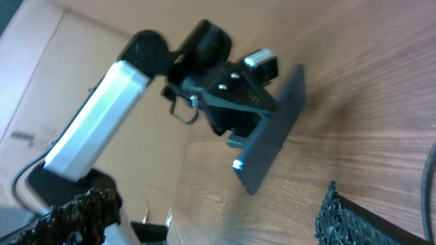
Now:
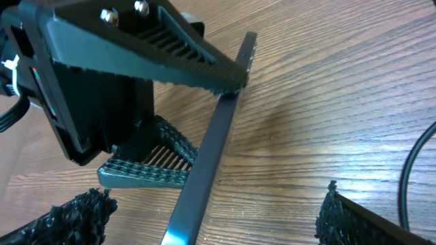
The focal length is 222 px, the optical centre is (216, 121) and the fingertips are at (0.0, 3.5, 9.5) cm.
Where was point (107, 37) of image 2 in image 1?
[222, 97]
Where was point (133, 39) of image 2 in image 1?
[232, 95]
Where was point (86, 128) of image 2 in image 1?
[220, 122]
